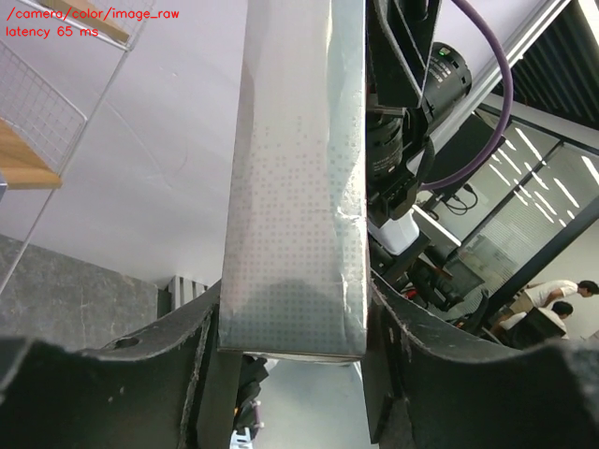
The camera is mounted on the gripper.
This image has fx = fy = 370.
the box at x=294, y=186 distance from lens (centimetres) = 10
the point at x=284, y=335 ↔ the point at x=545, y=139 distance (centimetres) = 473
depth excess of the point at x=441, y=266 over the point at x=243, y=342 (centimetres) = 338
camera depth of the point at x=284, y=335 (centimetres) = 9
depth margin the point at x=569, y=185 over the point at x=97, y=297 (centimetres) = 320
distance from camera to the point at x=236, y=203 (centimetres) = 10
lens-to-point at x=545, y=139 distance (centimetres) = 393
